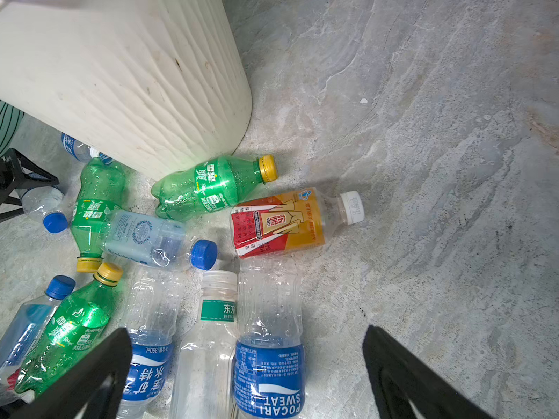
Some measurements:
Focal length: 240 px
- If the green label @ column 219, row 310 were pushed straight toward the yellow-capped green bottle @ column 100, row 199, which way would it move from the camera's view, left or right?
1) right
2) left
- 2) left
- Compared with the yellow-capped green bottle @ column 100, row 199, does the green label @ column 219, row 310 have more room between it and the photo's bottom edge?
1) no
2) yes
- 1) no
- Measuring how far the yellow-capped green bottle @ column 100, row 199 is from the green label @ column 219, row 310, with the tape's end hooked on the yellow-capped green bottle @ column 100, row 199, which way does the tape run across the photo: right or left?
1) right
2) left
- 1) right
